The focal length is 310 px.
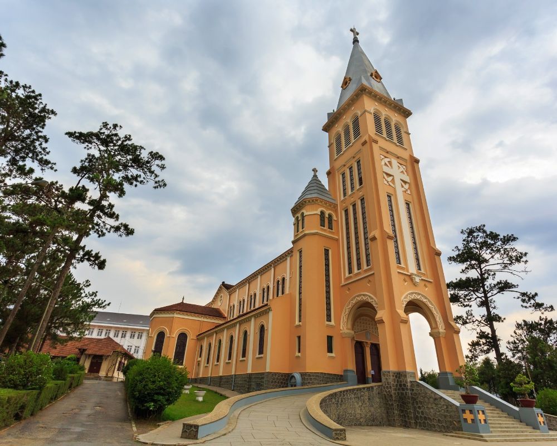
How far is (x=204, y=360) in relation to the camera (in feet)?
101

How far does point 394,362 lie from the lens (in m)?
16.2

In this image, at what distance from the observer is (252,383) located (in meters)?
21.0

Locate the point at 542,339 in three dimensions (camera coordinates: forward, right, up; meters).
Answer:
(26.36, 22.12, -9.74)

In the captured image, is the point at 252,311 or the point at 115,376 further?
the point at 115,376

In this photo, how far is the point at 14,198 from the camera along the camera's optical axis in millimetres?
14094

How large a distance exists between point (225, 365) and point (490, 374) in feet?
91.8

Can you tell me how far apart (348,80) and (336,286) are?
802 inches

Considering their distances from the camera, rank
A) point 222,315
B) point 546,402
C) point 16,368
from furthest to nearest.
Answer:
point 222,315, point 546,402, point 16,368

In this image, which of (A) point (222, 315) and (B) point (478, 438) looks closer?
(B) point (478, 438)

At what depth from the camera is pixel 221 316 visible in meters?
37.1

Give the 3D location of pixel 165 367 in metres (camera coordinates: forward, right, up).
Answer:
(11.35, -4.07, -5.22)

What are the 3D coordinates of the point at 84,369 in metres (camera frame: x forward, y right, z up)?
(28.80, -17.79, -13.40)

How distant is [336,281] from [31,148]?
18859 millimetres

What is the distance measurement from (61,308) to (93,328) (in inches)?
1867

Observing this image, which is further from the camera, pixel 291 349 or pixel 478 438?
pixel 291 349

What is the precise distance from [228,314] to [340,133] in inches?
936

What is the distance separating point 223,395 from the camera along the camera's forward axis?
20.4m

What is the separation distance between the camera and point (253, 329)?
2309cm

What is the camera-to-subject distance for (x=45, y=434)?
27.8 feet

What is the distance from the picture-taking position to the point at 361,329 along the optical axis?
2138cm

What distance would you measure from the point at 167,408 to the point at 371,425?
9.06m

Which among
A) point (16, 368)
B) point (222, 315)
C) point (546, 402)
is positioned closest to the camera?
point (16, 368)
